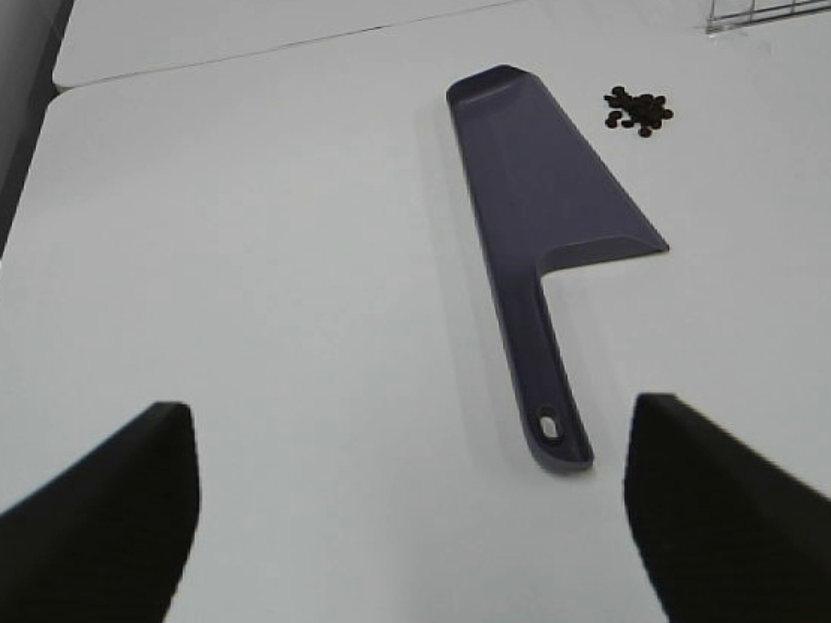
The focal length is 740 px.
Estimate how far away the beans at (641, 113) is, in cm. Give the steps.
True size ≈ 4.1 cm
Opposite edges: (609, 106), (664, 119)
Apparent size = sqrt((664 - 609)^2 + (119 - 106)^2) = 57 px
Depth = focal length * true size / apparent size = 740 * 4.1 / 57 = 53.2 cm
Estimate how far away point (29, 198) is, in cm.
56.3
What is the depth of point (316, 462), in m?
0.395
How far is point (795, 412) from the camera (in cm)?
38.1
